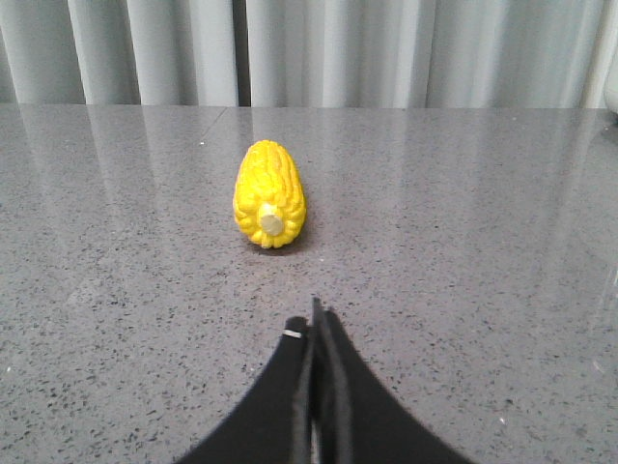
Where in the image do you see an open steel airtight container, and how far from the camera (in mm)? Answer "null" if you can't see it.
null
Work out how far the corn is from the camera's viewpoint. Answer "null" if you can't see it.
310mm
